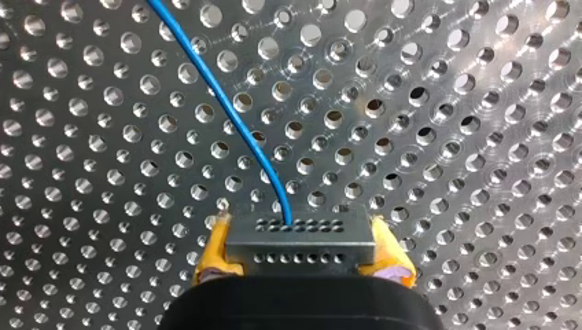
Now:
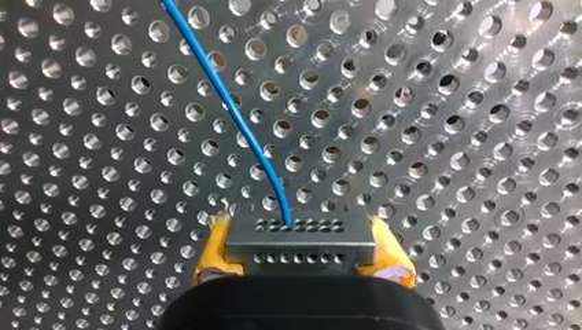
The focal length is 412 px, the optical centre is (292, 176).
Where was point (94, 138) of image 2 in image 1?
[99, 139]
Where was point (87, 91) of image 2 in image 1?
[94, 91]
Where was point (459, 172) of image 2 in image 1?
[473, 174]
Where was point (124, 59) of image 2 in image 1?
[133, 59]
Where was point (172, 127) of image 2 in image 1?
[180, 128]
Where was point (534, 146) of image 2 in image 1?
[549, 147]
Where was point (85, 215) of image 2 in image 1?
[88, 220]
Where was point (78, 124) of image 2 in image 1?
[84, 125]
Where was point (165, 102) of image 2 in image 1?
[174, 102]
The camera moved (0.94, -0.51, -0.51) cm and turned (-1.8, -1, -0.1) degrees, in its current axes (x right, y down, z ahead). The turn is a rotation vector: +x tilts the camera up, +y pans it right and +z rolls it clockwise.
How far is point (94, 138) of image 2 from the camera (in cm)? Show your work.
Match in image 1: (99, 139)
Lens distortion: small
Corrected for the turn = (99, 139) rotated by (1.8, 1, 0.1) degrees = (107, 126)
Parallax in x = 107 − 94 = 13 px
Pixels from centre = 107 − 292 = -185 px
Depth = (focal length × move right − pixels from centre × move ahead) ÷ parallax = (412 × 0.94 − (-185) × (-0.51)) ÷ 13 = (387.28 − 94.35) ÷ 13 = 292.93 ÷ 13 = 22.5 cm
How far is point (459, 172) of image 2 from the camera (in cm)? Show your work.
Match in image 1: (473, 174)
Lens distortion: small
Corrected for the turn = (473, 174) rotated by (1.8, 1, 0.1) degrees = (482, 161)
Parallax in x = 482 − 459 = 23 px
Pixels from centre = 482 − 292 = 190 px
Depth = (focal length × move right − pixels from centre × move ahead) ÷ parallax = (412 × 0.94 − 190 × (-0.51)) ÷ 23 = (387.28 − (-96.9)) ÷ 23 = 484.18 ÷ 23 = 21.1 cm
